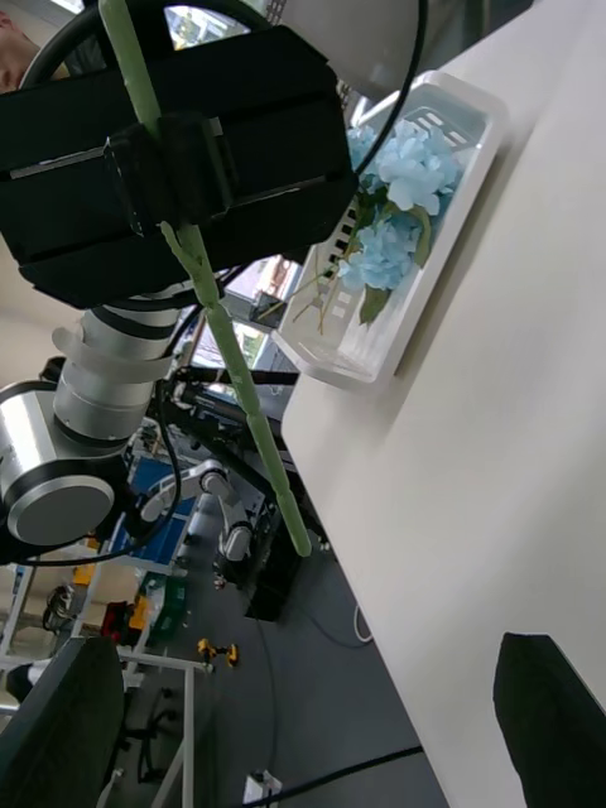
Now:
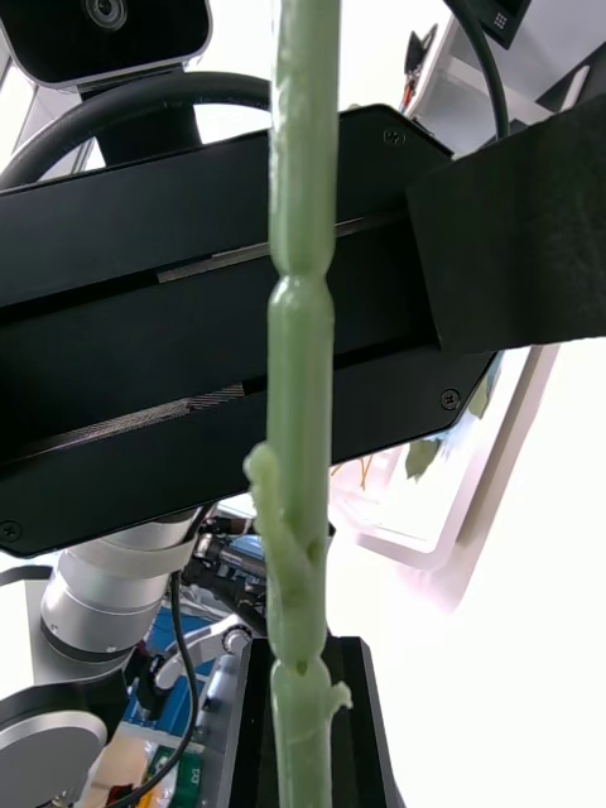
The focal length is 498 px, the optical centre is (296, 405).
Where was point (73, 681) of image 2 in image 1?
[85, 458]
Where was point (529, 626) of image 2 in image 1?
[440, 434]
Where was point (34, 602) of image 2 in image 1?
[47, 405]
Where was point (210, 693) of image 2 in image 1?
[190, 530]
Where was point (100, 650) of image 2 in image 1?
[103, 438]
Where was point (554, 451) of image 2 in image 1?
[478, 296]
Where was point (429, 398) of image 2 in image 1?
[312, 221]
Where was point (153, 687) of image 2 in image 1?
[139, 520]
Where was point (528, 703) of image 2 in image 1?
[431, 487]
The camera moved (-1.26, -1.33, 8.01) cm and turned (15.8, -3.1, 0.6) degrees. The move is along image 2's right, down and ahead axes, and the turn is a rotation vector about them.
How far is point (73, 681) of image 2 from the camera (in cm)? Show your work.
In image 1: (85, 458)
Lens distortion: small
Without the rotation = (85, 458) rotated by (-15.8, 3.1, -0.6) degrees = (104, 604)
Shift in y = 604 - 681 = -77 px
Pixels from centre = 604 - 405 = 199 px
Depth = (focal length * move down - pixels from centre * move ahead) / shift = (498 * (-1.33) - 199 * 8.01) / (-77) = (-662.34 - 1593.99) / (-77) = -2256.33 / (-77) = 29.3 cm
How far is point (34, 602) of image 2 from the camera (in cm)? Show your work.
In image 1: (47, 405)
Lens distortion: small
Without the rotation = (47, 405) rotated by (-15.8, 3.1, -0.6) degrees = (72, 547)
Shift in y = 547 - 602 = -55 px
Pixels from centre = 547 - 405 = 142 px
Depth = (focal length * move down - pixels from centre * move ahead) / shift = (498 * (-1.33) - 142 * 8.01) / (-55) = (-662.34 - 1137.42) / (-55) = -1799.76 / (-55) = 32.7 cm
